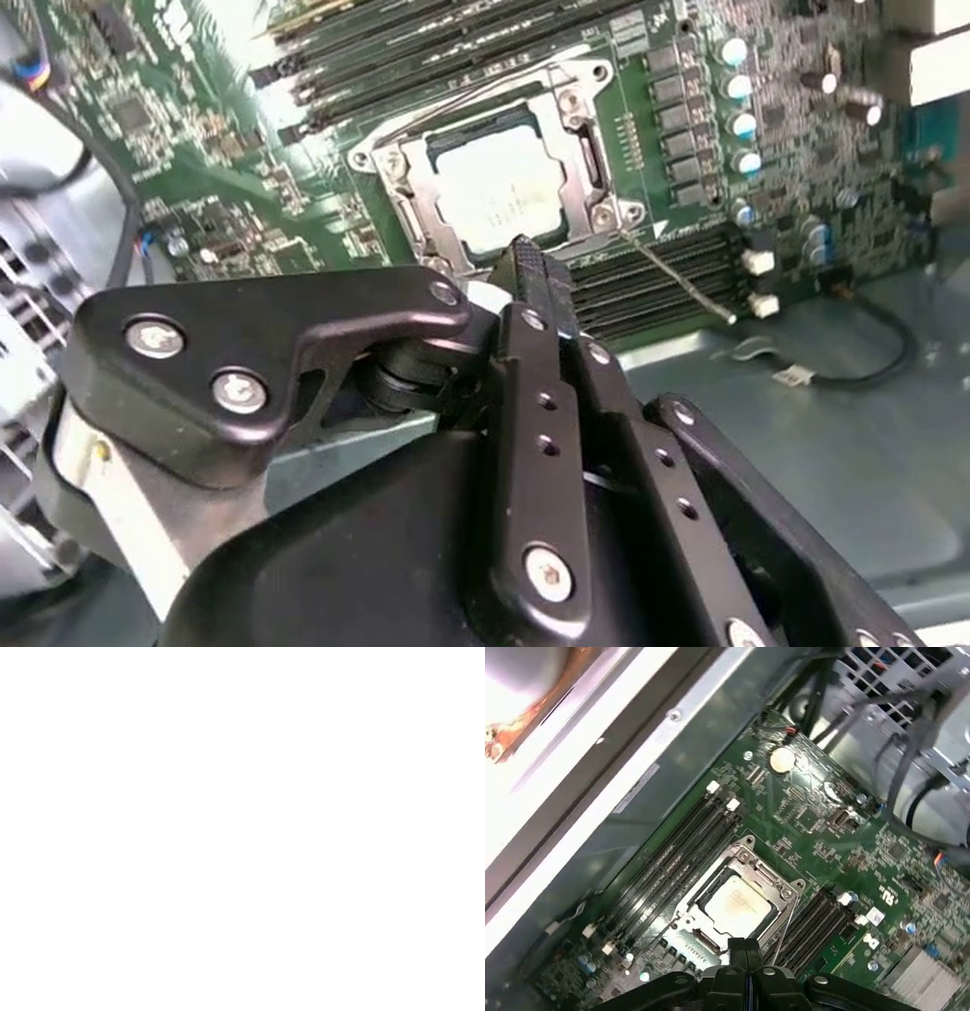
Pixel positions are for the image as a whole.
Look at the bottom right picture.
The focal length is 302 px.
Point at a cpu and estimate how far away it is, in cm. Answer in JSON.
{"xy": [738, 905], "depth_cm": 24.0}
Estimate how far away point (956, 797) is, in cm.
26.5
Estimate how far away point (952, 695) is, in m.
0.182
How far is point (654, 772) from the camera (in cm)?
14.5
